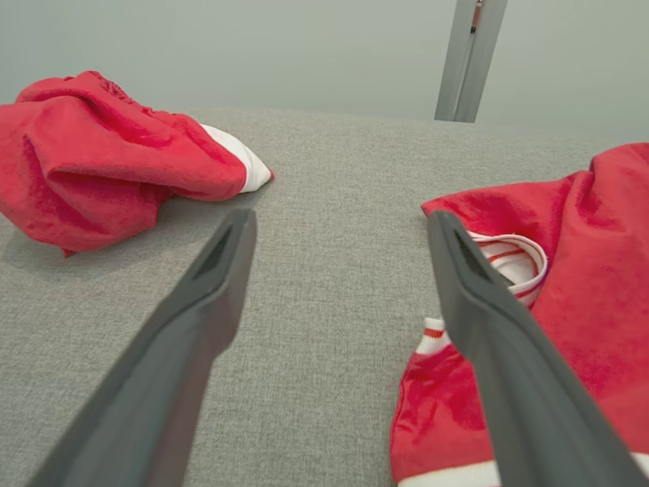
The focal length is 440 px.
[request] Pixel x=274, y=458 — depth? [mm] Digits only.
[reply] 187
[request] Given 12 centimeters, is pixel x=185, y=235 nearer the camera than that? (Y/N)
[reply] N
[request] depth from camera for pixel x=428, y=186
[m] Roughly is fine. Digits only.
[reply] 0.33
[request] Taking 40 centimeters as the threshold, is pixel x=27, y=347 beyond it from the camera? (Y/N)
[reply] N
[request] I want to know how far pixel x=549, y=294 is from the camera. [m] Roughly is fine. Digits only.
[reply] 0.21
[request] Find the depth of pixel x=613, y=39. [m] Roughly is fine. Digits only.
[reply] 0.66
